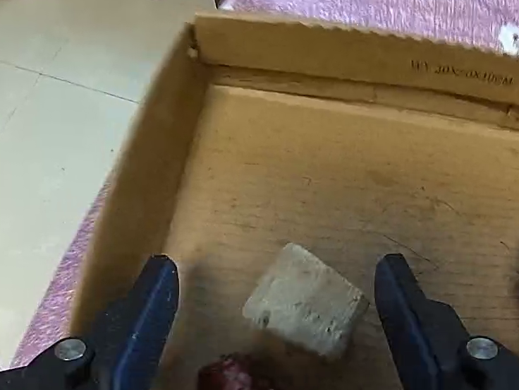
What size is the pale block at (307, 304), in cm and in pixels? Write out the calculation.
Physical span ≈ 2.2 cm
Endpoints: (285, 343), (330, 266)
Span in the image = √((330 - 285)² + (343 - 266)²) = 89 px
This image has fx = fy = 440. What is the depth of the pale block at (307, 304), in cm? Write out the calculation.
Distance from the camera = focal length · physical span / span in the image = 440 · 2.2 / 89 = 10.9 cm
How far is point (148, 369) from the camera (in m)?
0.086
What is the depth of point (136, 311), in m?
0.090
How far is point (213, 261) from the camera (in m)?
0.141
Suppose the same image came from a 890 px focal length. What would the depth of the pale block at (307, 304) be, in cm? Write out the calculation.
Distance from the camera = focal length · physical span / span in the image = 890 · 2.2 / 89 = 22.0 cm
